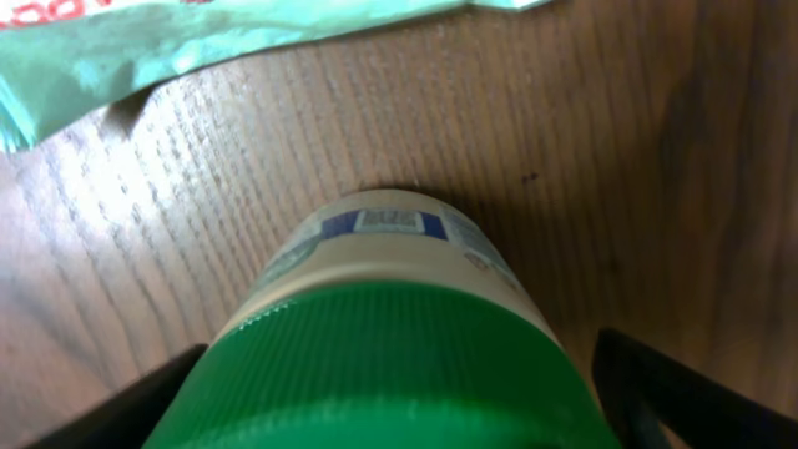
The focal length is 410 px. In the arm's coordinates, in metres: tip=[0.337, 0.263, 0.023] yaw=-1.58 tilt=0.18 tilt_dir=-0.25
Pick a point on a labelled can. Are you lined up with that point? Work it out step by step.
Labelled can: at (387, 348)
Going straight down, the gripper lands at: (390, 310)
Error right in the image ≈ -0.003 m
Error up in the image ≈ 0.027 m (measured in the arm's xy plane; from this camera angle, the point appears below the landing spot)
Image right, in the arm's axes = (cos(yaw), sin(yaw)) = (cos(-1.58), sin(-1.58)) = (-0.009, -1.000)
Image up, in the arm's axes = (-sin(yaw), cos(yaw)) = (1.000, -0.009)
Move = error right × image right + error up × image up = -0.003 × (-0.009, -1.000) + 0.027 × (1.000, -0.009) = (0.027, 0.003) m
Goal = tip + move = (0.337, 0.263) + (0.027, 0.003) = (0.364, 0.266) m
Length of the move = √(0.027² + 0.003²) = 0.027 m
Lined up (within 0.02 m)? 0.027 ≥ 0.02, so no
